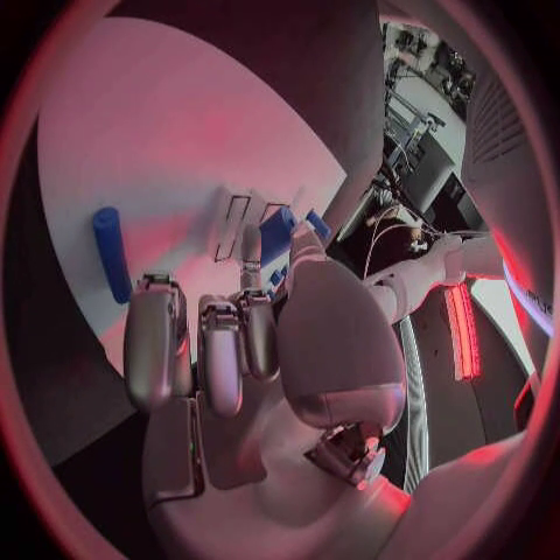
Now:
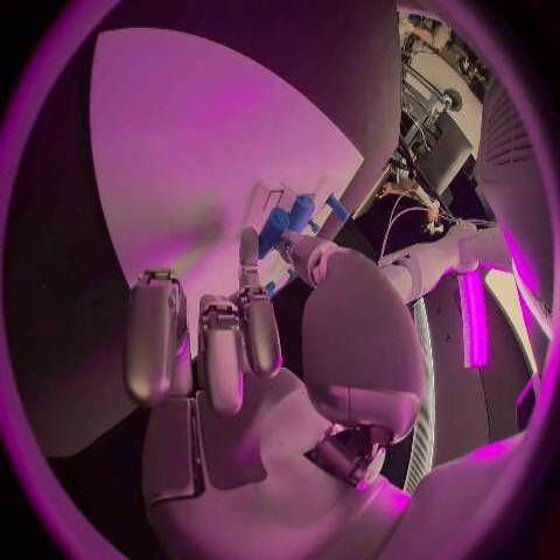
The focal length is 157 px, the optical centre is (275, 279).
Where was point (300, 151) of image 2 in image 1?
[273, 155]
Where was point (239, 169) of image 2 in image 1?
[198, 169]
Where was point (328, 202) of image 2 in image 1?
[308, 218]
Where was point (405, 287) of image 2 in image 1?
[390, 307]
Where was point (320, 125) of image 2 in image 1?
[296, 128]
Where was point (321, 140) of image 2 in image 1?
[298, 146]
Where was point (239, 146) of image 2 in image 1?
[197, 141]
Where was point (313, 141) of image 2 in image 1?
[288, 146]
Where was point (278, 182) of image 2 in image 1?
[248, 190]
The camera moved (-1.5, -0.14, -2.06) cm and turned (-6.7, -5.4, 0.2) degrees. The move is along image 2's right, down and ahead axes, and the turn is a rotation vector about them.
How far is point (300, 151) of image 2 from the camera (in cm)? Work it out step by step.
Match in image 1: (273, 155)
Lens distortion: too large to triangulate
Depth: about 12.9 cm
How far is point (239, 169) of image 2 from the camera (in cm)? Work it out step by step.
Match in image 1: (198, 169)
Lens distortion: too large to triangulate
Depth: about 10.0 cm
